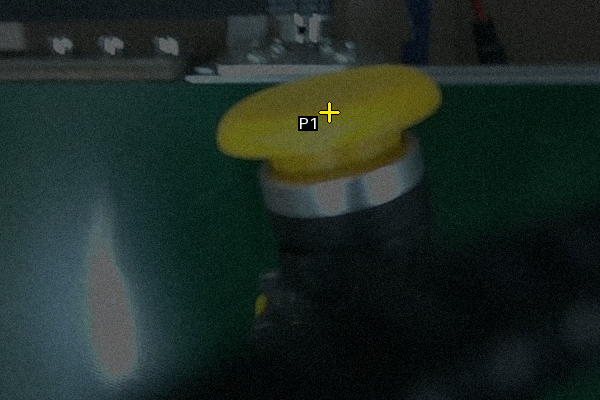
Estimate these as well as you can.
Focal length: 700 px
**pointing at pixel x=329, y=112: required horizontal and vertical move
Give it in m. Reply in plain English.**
0.012 meters left and 0.063 meters up in the end effector's frame.

